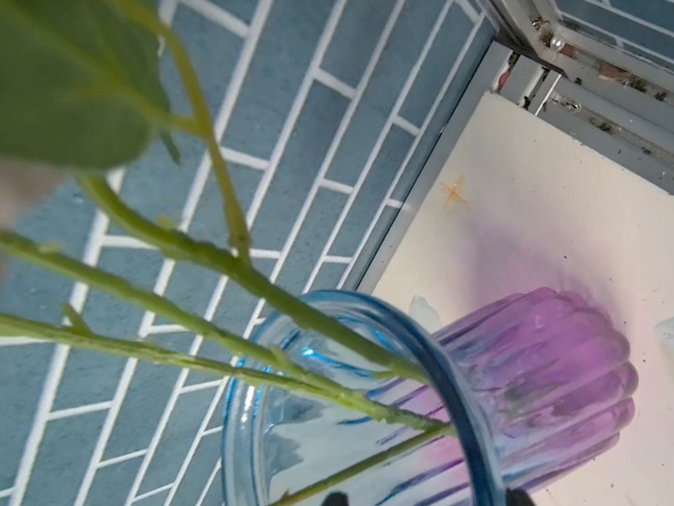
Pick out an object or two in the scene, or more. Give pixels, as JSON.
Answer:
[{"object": "purple vase", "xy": [555, 375]}]

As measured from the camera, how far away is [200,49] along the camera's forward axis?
23.4cm

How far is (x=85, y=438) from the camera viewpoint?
1.095 ft

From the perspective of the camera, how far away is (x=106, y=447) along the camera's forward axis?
1.152 feet

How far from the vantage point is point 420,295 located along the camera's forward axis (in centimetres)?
35.5

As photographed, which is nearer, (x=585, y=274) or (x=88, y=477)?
(x=585, y=274)

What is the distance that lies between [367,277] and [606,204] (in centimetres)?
21.8

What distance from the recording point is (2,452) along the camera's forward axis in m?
0.300

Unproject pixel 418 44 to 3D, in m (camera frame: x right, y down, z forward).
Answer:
(0.063, -0.144, 0.308)

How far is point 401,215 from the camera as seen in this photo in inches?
14.97

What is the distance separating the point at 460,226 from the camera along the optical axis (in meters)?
0.334

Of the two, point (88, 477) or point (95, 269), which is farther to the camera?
point (88, 477)

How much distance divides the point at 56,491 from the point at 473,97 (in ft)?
1.412

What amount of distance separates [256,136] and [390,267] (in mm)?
164

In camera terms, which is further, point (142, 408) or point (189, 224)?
point (142, 408)

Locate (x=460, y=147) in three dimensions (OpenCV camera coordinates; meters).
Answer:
(0.106, -0.082, 0.340)

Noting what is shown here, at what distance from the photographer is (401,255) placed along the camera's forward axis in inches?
14.70

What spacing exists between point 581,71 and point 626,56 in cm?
3.3
